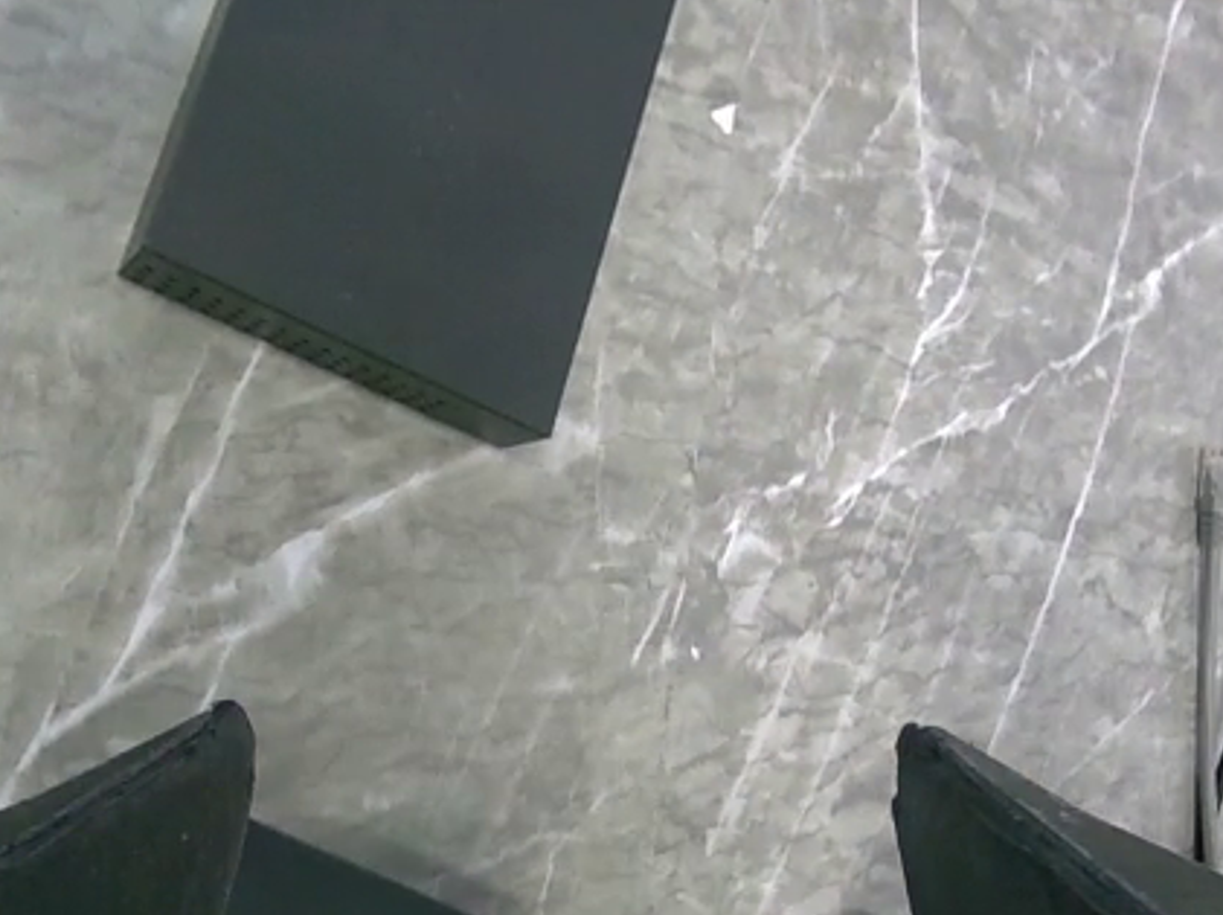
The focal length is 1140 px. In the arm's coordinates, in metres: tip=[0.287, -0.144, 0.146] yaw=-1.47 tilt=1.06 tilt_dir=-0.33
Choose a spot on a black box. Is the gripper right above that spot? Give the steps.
Black box: at (390, 178)
Where the gripper would land: (237, 698)
Offset right in the picture: about 0.022 m
Offset up in the picture: about 0.115 m
Picture right, in the arm's axes = (cos(yaw), sin(yaw)) = (cos(-1.47), sin(-1.47)) = (0.101, -0.995)
Picture up, in the arm's axes = (-sin(yaw), cos(yaw)) = (0.995, 0.101)
Move = offset right * picture right + offset up * picture up = 0.022 * (0.101, -0.995) + 0.115 * (0.995, 0.101) = (0.117, -0.010) m
Target = tip + move = (0.287, -0.144) + (0.117, -0.010) = (0.404, -0.154) m
Distance to move = sqrt(0.117^2 + (-0.010)^2) = 0.117 m
Lined up (within 0.02 m)? 0.117 >= 0.02, so no
